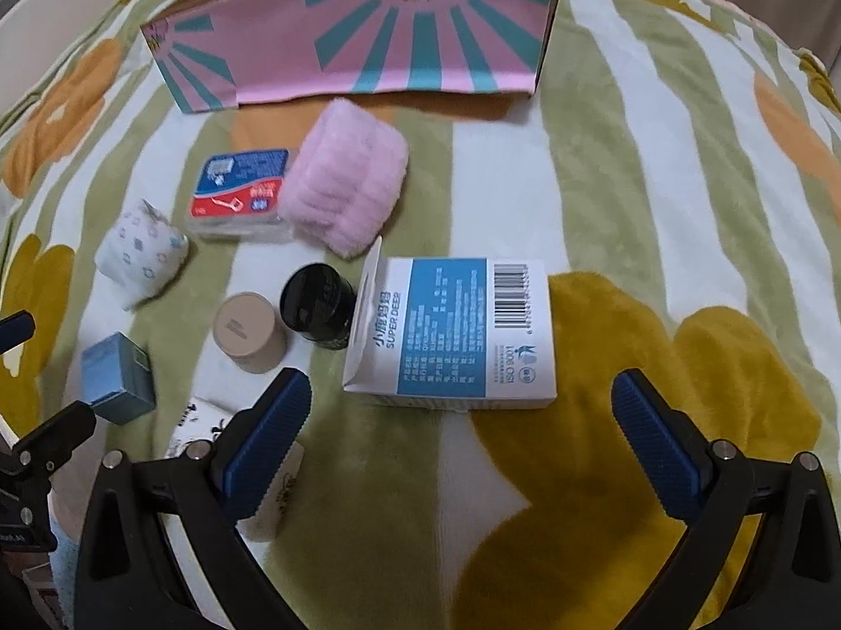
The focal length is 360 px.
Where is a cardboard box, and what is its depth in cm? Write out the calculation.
Pixel: (444, 331)
Endpoints: (354, 317), (552, 344)
Size in pixels = √((552 - 354)² + (344 - 317)²) = 200 px
Real size ≈ 8.2 cm
Distance from the camera = focal length × real size / size in pixels = 360 × 8.2 / 200 = 14.8 cm
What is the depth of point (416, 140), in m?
0.214
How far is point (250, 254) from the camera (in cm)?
18.9
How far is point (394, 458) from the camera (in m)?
0.132
